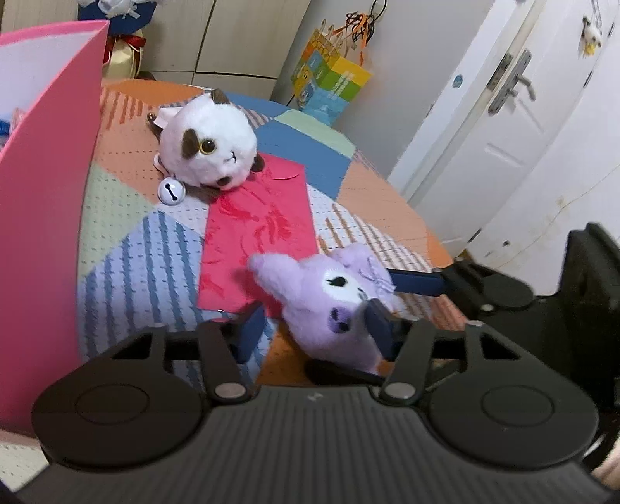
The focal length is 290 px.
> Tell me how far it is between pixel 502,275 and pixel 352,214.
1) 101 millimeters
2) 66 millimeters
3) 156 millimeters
3
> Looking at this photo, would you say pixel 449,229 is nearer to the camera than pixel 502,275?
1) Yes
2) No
2
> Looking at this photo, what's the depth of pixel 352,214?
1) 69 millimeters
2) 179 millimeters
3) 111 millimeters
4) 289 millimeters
4
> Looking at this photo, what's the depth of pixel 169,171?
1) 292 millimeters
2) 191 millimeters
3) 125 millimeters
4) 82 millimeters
2
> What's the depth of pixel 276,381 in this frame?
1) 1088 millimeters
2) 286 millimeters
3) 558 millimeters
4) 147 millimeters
4
